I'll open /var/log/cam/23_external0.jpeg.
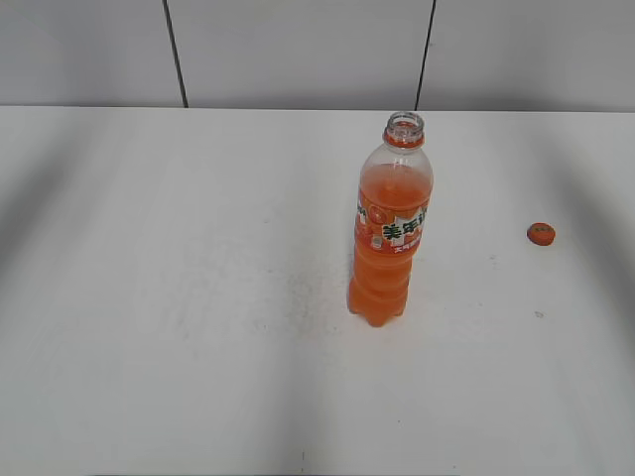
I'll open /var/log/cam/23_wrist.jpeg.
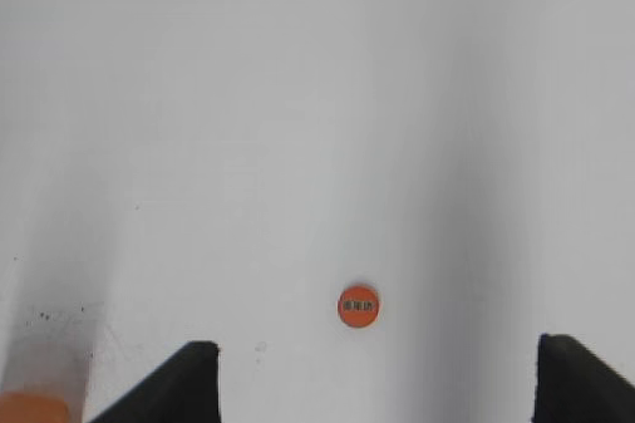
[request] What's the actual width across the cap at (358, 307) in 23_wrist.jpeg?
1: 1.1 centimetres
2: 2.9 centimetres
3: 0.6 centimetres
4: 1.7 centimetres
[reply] 2
